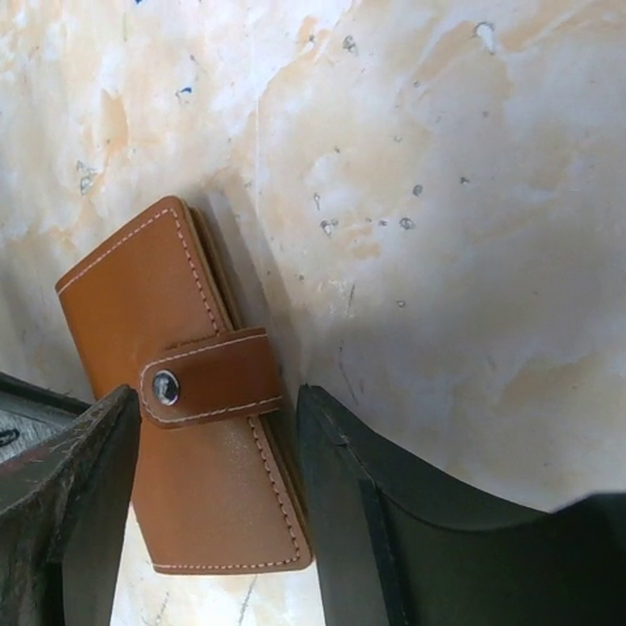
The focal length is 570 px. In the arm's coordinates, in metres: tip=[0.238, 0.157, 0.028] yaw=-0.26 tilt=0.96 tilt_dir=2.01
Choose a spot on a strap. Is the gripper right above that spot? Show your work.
Strap: at (214, 378)
Going straight down, the gripper lands at: (223, 393)
Offset right in the image ≈ -0.003 m
Offset up in the image ≈ 0.003 m
Image right, in the arm's axes = (cos(yaw), sin(yaw)) = (cos(-0.26), sin(-0.26)) = (0.966, -0.257)
Image up, in the arm's axes = (-sin(yaw), cos(yaw)) = (0.257, 0.966)
Move = offset right × image right + offset up × image up = -0.003 × (0.966, -0.257) + 0.003 × (0.257, 0.966) = (-0.002, 0.004) m
New position = tip + move = (0.238, 0.157) + (-0.002, 0.004) = (0.236, 0.161) m
Distance to move = √((-0.002)² + 0.004²) = 0.004 m
Lined up (within 0.02 m)? 0.004 < 0.02, so yes
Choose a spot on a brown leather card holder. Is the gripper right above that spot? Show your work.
Brown leather card holder: at (164, 342)
Going straight down, the gripper lands at: (223, 393)
Offset right in the image ≈ -0.023 m
Offset up in the image ≈ 0.010 m
Image right, in the arm's axes = (cos(yaw), sin(yaw)) = (cos(-0.26), sin(-0.26)) = (0.966, -0.257)
Image up, in the arm's axes = (-sin(yaw), cos(yaw)) = (0.257, 0.966)
Move = offset right × image right + offset up × image up = -0.023 × (0.966, -0.257) + 0.010 × (0.257, 0.966) = (-0.020, 0.016) m
New position = tip + move = (0.238, 0.157) + (-0.020, 0.016) = (0.218, 0.173) m
Distance to move = √((-0.020)² + 0.016²) = 0.026 m
Lined up (within 0.02 m)? 0.026 ≥ 0.02, so no
